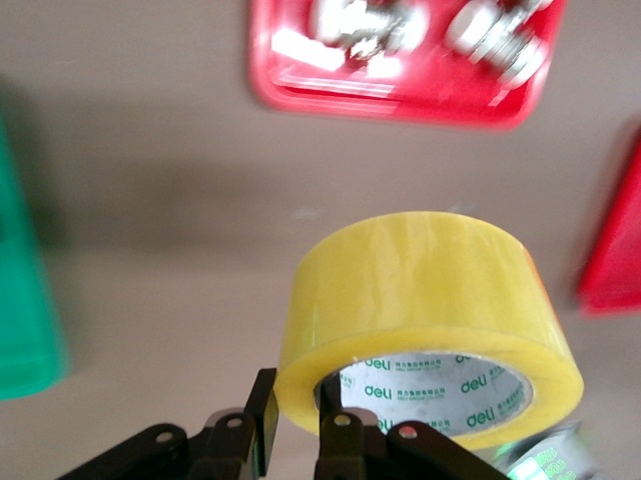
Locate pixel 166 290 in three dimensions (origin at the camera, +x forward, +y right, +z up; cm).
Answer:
(44.9, -18.2, -5.4)

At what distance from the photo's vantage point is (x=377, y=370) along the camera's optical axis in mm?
188

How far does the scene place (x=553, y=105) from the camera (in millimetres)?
503

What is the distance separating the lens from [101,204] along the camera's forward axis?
0.390m

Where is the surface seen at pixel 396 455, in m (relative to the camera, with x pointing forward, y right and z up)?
(0.105, 0.020, -0.058)

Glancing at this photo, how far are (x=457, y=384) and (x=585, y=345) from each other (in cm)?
73.8

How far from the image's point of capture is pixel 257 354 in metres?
0.524

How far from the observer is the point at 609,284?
2.223 ft

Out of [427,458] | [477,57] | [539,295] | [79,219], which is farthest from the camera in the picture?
[477,57]

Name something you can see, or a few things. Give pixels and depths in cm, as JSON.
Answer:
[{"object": "tape", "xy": [426, 300], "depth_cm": 11.0}]

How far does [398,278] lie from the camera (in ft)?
0.384

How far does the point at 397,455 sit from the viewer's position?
0.344ft

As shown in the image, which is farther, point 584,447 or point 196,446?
point 584,447

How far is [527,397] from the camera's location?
132 mm

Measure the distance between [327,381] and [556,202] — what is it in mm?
563

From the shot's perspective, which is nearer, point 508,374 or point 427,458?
point 427,458

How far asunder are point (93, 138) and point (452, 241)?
1.204 ft

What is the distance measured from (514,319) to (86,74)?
1.295ft
